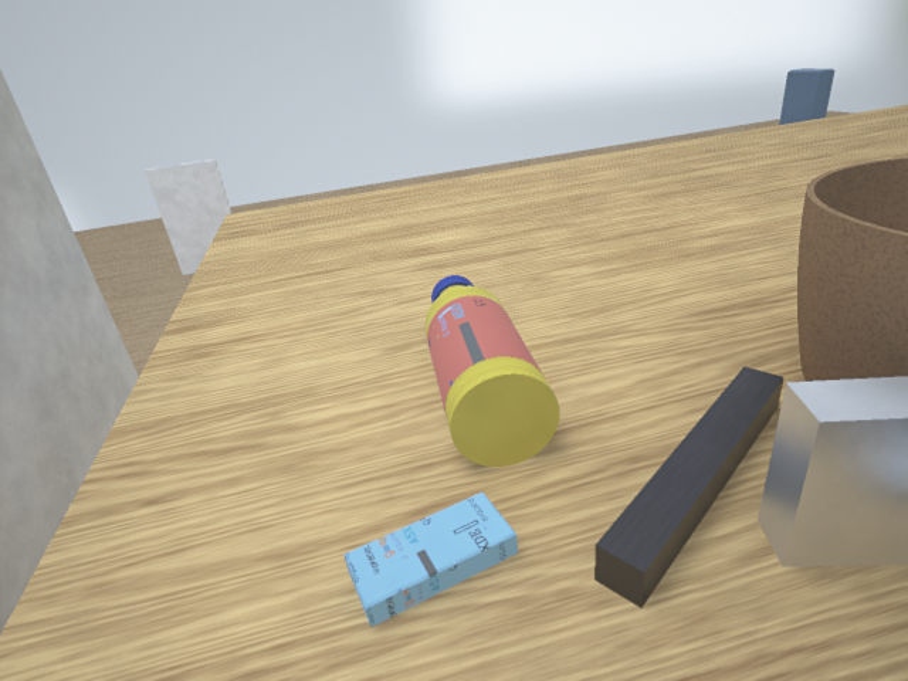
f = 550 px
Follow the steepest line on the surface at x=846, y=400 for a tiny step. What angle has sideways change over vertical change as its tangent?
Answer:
About 90 degrees.
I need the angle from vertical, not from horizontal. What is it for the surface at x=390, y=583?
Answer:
About 89 degrees.
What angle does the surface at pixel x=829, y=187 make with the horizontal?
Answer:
About 88 degrees.
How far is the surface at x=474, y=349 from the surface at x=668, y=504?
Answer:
About 4.0 in.
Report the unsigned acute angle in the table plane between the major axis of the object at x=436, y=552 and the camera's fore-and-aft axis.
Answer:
About 67 degrees.
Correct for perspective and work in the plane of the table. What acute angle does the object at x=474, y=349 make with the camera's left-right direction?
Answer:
About 81 degrees.
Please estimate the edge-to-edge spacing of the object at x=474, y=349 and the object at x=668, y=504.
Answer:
About 1.8 in.
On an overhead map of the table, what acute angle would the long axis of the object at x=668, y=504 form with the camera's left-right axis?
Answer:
About 46 degrees.
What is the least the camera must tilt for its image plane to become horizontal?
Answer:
About 62 degrees.
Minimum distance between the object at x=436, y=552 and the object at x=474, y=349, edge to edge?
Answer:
About 0.9 in.
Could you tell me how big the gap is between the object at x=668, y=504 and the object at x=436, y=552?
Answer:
About 1.1 in.
